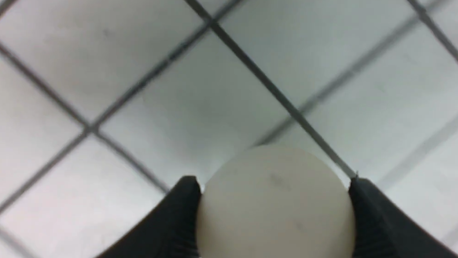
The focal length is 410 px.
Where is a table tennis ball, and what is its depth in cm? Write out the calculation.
Pixel: (276, 220)
Edge pixels: (199, 205), (351, 205)
Size in pixels = 351 - 199 = 152 px
Real size ≈ 3.7 cm
Depth = focal length * real size / size in pixels = 410 * 3.7 / 152 = 10.0 cm
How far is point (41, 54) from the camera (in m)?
0.111
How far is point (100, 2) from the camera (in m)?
0.110
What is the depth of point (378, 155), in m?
0.130
